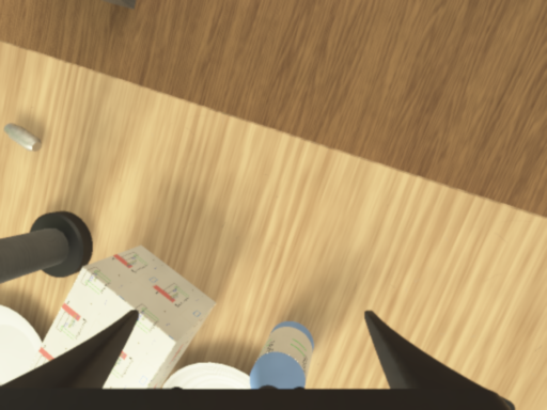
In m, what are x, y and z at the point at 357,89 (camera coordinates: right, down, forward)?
(0.278, -0.384, 1.126)

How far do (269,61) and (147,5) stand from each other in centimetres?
52.1

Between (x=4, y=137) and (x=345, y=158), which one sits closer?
(x=345, y=158)

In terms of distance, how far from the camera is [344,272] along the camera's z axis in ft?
1.27

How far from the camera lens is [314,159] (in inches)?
15.02

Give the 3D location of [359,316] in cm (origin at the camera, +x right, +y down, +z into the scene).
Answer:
(9.8, 12.8, 38.9)

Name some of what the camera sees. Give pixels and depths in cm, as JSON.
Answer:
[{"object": "plate", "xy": [16, 345], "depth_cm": 51.2}, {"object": "plug", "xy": [22, 137], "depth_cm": 44.7}, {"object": "box", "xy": [120, 294], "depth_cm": 34.7}, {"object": "bottle", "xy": [283, 358], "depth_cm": 33.2}]

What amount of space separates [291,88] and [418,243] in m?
0.93

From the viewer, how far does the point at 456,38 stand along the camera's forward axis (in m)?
1.04

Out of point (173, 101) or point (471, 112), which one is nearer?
point (173, 101)

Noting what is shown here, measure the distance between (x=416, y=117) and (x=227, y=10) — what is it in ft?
2.47

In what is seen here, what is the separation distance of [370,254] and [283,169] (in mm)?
137

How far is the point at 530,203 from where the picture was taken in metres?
1.05

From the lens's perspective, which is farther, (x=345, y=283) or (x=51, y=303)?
(x=51, y=303)

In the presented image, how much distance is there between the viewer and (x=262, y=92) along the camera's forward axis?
3.943 ft

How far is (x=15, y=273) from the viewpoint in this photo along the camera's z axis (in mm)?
382

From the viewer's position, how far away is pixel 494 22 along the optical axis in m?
1.02

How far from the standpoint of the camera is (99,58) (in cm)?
133.7
